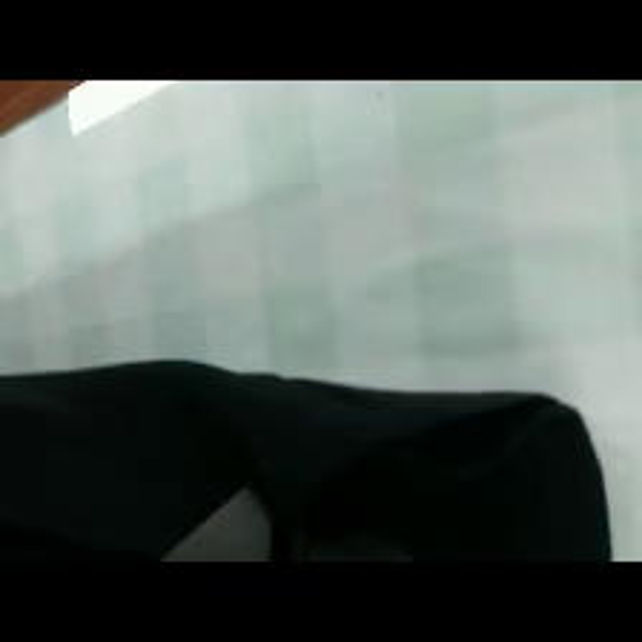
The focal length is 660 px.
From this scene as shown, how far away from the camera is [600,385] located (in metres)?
0.223

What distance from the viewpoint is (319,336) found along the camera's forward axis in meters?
0.292

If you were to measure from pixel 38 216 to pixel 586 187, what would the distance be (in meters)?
0.317

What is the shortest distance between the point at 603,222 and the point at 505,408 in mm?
69

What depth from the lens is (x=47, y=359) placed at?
1.387 feet

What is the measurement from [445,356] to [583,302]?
0.054 metres

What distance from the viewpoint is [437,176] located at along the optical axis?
9.80 inches

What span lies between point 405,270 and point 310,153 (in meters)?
0.067

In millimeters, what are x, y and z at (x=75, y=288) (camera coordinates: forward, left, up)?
(395, 122, 41)

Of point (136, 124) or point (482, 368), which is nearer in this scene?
point (482, 368)

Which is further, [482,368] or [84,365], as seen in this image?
[84,365]

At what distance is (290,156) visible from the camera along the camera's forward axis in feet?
0.946

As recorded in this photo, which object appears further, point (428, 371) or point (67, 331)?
point (67, 331)

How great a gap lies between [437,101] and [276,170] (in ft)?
0.257

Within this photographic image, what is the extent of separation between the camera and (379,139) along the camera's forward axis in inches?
10.29

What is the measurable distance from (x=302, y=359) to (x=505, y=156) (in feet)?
0.395

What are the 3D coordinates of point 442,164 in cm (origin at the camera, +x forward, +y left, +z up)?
(24.7, -6.2, 7.2)

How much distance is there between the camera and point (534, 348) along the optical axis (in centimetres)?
23.5

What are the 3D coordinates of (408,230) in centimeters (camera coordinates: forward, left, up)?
(25.9, -5.1, 5.0)

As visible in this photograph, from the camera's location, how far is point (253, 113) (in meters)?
0.298

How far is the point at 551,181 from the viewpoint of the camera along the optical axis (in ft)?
0.736
